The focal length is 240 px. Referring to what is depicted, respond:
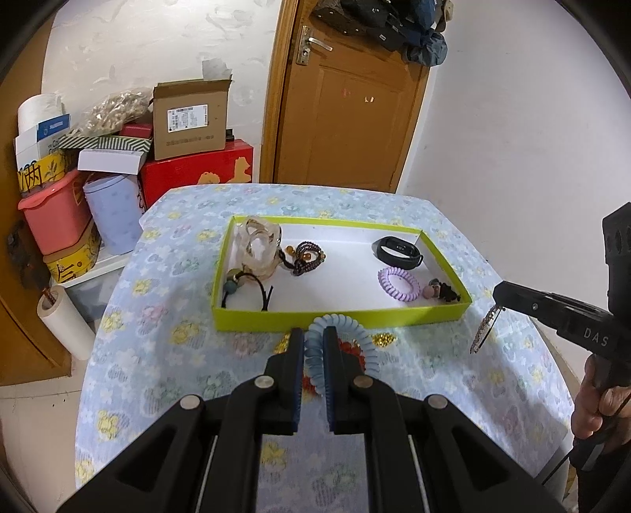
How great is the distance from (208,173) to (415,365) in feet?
2.608

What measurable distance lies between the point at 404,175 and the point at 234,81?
1169 millimetres

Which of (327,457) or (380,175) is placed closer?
(327,457)

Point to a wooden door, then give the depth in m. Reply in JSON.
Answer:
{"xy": [347, 98], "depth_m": 0.888}

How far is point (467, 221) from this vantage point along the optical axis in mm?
1137

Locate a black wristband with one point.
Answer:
[398, 252]

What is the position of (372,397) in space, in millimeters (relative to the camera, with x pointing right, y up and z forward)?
(19, -41, 69)

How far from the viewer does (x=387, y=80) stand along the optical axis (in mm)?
893

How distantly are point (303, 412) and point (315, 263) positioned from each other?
0.545 feet

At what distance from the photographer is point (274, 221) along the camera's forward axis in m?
0.306

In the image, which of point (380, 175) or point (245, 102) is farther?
point (380, 175)

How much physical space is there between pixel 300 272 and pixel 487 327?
19.9 centimetres

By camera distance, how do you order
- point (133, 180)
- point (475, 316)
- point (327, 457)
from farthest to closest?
point (133, 180), point (475, 316), point (327, 457)

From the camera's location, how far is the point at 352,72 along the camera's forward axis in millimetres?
798

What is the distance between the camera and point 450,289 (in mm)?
273

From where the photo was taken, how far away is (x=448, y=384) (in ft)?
0.631

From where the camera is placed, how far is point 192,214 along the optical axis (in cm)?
34.4

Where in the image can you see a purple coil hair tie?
[398, 284]

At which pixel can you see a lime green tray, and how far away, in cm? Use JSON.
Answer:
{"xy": [263, 321], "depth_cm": 19.9}

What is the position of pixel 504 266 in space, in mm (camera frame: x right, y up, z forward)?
(1011, 20, 985)

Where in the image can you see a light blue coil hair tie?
(343, 355)

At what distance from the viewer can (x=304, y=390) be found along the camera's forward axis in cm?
17.8
